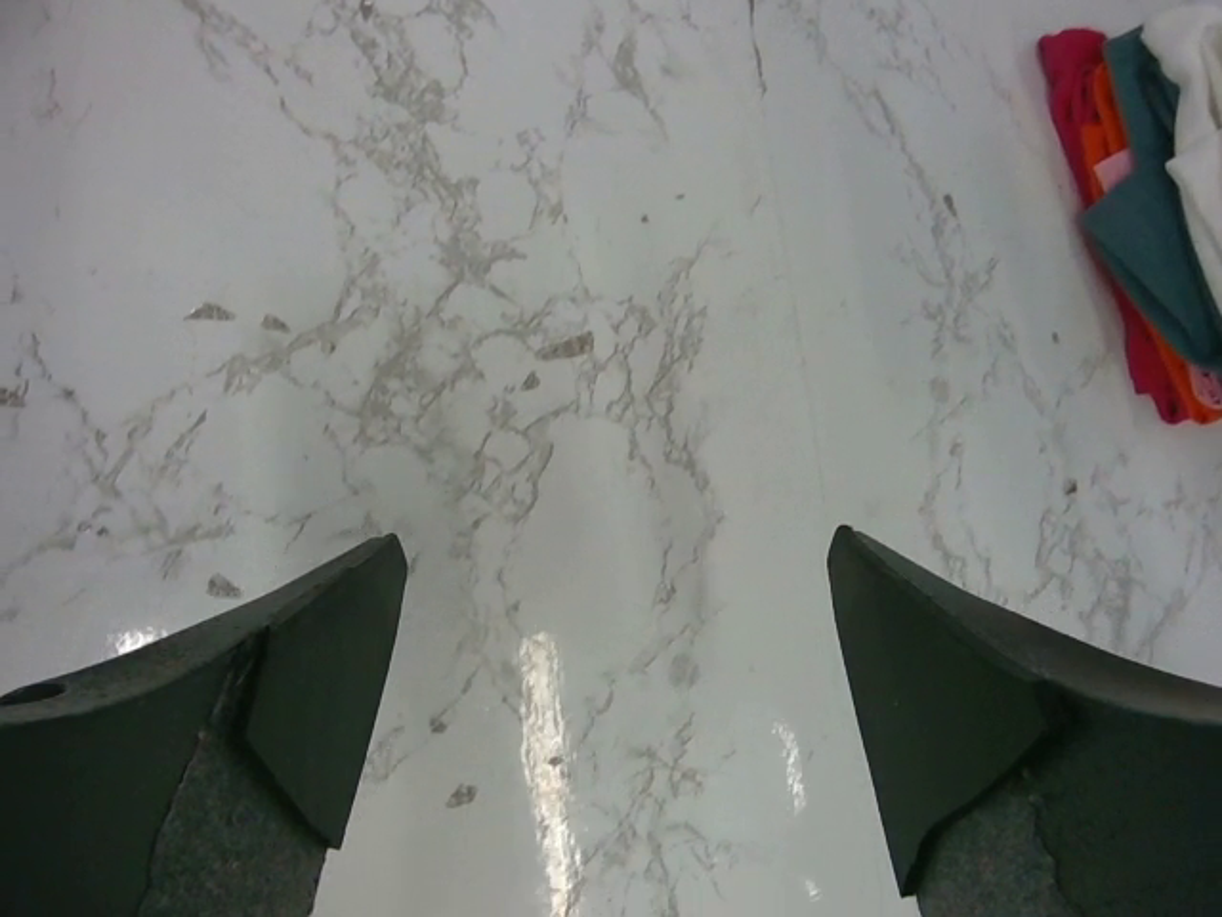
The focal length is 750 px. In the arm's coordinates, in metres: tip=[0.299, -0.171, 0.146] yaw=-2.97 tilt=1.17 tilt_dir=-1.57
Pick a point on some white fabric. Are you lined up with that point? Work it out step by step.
White fabric: at (1180, 37)
Spot straight below the gripper: (478, 601)
Error right in the image ≈ 0.320 m
Error up in the image ≈ 0.281 m
Image right, in the arm's axes = (cos(yaw), sin(yaw)) = (cos(-2.97), sin(-2.97)) = (-0.985, -0.171)
Image up, in the arm's axes = (-sin(yaw), cos(yaw)) = (0.171, -0.985)
Move = error right × image right + error up × image up = 0.320 × (-0.985, -0.171) + 0.281 × (0.171, -0.985) = (-0.267, -0.332) m
Target = tip + move = (0.299, -0.171) + (-0.267, -0.332) = (0.032, -0.503) m
Length of the move = √((-0.267)² + (-0.332)²) = 0.426 m
Lined up (within 0.02 m)? 0.426 ≥ 0.02, so no
